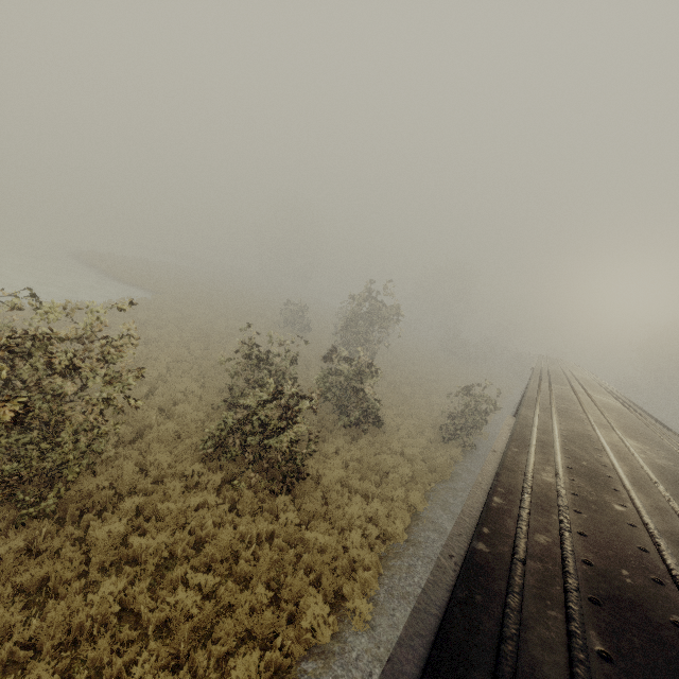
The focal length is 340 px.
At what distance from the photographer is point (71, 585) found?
5895 mm

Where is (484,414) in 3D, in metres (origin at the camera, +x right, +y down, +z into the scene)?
(7.05, 3.64, 16.53)

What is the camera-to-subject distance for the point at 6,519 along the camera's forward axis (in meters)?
6.59

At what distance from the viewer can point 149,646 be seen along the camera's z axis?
5422mm

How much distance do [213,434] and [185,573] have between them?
3671 millimetres

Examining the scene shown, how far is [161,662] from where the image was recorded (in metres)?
5.21

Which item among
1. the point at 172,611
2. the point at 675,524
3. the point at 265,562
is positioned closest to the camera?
the point at 675,524

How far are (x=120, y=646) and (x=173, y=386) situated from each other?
9.24 metres

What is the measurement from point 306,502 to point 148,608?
14.6ft

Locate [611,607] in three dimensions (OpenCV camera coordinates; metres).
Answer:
(1.30, 1.28, 1.62)

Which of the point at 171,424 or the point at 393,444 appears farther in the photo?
the point at 393,444

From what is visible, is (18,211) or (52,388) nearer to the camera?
(52,388)

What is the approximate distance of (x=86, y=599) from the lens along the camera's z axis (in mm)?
5957

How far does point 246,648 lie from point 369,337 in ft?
58.1

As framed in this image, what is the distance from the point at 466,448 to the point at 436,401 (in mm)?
6712

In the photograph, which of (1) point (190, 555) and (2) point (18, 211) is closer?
(1) point (190, 555)

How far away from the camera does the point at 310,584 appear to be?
7.49 m

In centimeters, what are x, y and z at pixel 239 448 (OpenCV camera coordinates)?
(-317, 344, 1073)

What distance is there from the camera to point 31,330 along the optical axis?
20.4ft

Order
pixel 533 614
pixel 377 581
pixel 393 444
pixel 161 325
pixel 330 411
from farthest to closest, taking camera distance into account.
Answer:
pixel 161 325
pixel 330 411
pixel 393 444
pixel 377 581
pixel 533 614

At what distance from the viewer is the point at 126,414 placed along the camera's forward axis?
10484 mm
